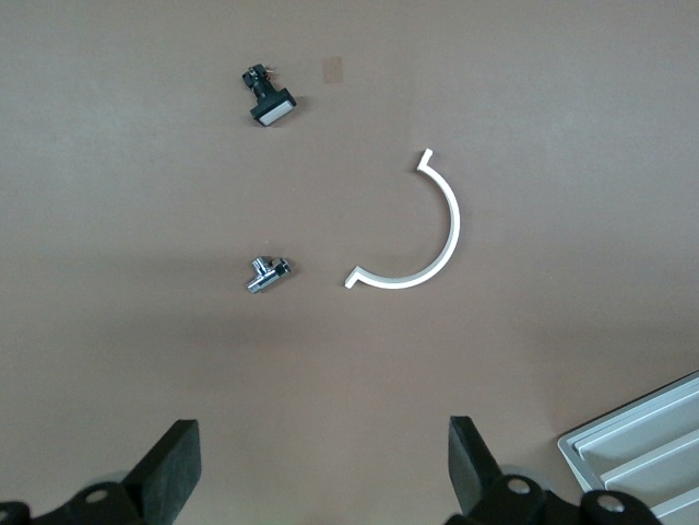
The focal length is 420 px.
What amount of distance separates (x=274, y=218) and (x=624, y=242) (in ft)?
1.444

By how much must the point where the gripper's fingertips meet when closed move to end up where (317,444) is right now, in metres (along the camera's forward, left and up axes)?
(0.433, 0.040, -0.188)

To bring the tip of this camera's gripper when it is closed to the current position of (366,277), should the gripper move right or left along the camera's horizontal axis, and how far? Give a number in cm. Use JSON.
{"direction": "right", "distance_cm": 2.7}

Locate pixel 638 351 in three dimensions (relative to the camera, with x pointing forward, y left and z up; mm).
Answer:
(551, -375, -111)

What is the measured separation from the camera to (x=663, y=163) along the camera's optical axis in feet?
1.659

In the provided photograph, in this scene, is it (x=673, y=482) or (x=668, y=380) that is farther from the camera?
(x=668, y=380)

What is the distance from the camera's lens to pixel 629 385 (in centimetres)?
56.0

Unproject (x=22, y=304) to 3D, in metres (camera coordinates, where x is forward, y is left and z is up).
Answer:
(0.574, 0.452, -0.051)

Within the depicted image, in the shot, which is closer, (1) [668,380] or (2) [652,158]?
(2) [652,158]

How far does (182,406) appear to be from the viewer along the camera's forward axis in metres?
0.594

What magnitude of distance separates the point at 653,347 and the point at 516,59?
406 millimetres

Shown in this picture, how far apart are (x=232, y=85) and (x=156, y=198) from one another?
171 mm

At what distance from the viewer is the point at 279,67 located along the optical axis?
50.3cm

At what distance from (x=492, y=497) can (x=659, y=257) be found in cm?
55.6

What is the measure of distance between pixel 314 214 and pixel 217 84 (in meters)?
0.194

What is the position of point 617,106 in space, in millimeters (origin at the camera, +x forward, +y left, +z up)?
(496, -313, 190)

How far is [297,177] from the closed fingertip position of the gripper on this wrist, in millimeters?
406

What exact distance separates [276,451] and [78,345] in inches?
12.36

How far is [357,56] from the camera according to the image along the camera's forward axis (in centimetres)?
49.7

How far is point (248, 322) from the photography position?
56.6 cm

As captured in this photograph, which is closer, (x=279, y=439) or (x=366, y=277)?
(x=366, y=277)

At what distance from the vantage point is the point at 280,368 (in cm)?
57.7

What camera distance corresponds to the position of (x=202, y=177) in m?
0.532

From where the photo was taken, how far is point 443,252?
526mm

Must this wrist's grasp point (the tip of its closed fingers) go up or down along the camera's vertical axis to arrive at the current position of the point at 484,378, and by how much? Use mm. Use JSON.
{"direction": "down", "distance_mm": 88}
